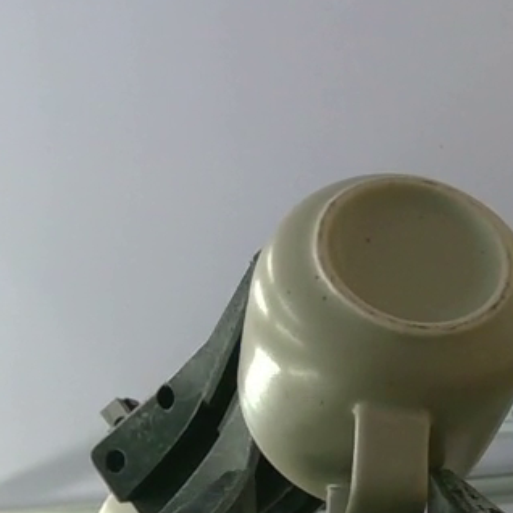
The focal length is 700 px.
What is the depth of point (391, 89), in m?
0.662
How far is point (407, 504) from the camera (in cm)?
13.1
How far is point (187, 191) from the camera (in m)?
0.719
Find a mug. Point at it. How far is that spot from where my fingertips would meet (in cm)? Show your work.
Where the fingertips would meet: pixel (335, 477), depth ≈ 14.6 cm
Mug: pixel (392, 318), depth ≈ 13.0 cm
Forward = object depth − fingertip depth = 13.0 − 14.6 = -1.6 cm
Right of the fingertips ≈ 1.1 cm
Down from the fingertips ≈ -3.3 cm
Distance = √(forward² + right² + down²) = √((-1.6)² + 1.1² + (-3.3)²) = 3.8 cm
